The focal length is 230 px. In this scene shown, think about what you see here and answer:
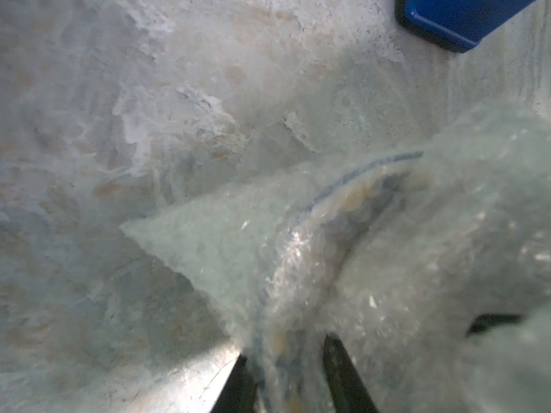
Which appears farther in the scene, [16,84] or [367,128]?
[367,128]

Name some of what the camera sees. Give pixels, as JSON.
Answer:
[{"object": "blue-rimmed bowl", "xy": [367, 186]}]

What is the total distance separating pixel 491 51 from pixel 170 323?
10.42 inches

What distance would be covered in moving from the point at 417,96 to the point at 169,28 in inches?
5.56

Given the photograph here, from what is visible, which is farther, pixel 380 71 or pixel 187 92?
pixel 380 71

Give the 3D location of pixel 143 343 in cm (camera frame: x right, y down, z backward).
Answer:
(-5.6, 5.5, -10.3)

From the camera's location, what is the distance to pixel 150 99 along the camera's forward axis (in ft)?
0.329

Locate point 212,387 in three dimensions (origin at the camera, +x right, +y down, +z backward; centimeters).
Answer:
(-2.9, 8.1, -11.2)

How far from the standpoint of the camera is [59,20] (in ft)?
0.299

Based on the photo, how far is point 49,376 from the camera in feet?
0.309

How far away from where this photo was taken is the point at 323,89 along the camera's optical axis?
0.403ft

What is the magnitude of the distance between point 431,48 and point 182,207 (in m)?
0.175

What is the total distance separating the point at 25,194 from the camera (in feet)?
0.296

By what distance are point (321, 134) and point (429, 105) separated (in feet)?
0.271

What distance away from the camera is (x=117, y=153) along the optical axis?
98 mm

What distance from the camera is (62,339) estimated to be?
3.74 inches

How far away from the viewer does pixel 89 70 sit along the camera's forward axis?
3.71 inches
